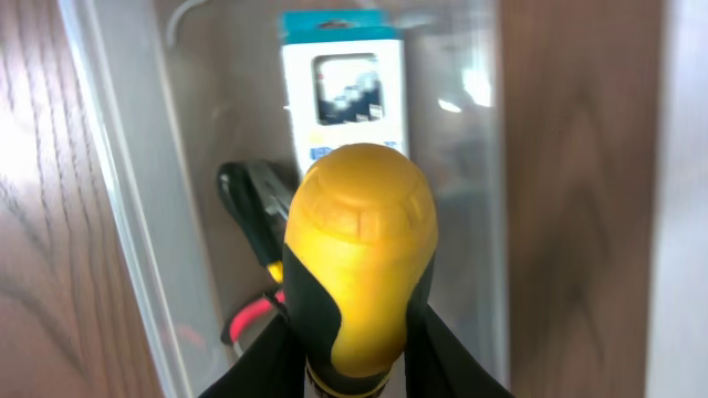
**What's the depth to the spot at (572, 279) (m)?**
Estimated at 0.35 metres.

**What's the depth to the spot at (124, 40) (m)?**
Close to 0.22 metres.

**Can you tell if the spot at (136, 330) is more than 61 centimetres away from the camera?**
No.

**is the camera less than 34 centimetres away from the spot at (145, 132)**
Yes.

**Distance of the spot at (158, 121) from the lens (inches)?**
About 9 inches.

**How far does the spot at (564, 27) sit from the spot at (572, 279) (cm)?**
Straight line: 24 centimetres.

